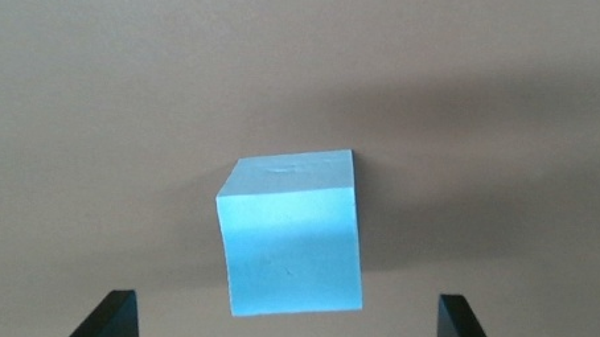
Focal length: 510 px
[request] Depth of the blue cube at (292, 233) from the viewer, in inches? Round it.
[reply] 9 inches
